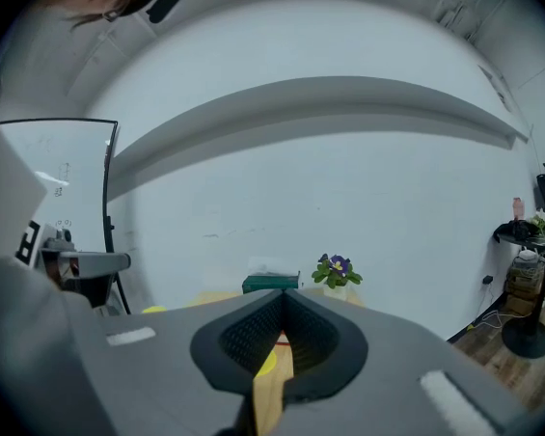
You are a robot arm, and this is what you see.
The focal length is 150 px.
From the lens, the surface at column 280, row 205 is about 549 mm away.
Seen from the camera, of the surface at column 351, row 137 and the surface at column 265, row 85 the further one is the surface at column 351, row 137.
The distance of the surface at column 386, row 195 from the surface at column 337, row 116 is about 394 mm.
From the surface at column 280, row 205 to the surface at column 265, row 85 it is 445 mm.
In this image, the depth of the surface at column 264, row 118 is roughly 568 mm.
The surface at column 386, row 195 is at a depth of 474 mm.
Judging by eye, the surface at column 289, row 230 is 540 mm from the camera.
From where the picture was taken, the surface at column 337, row 116 is about 513 mm away.
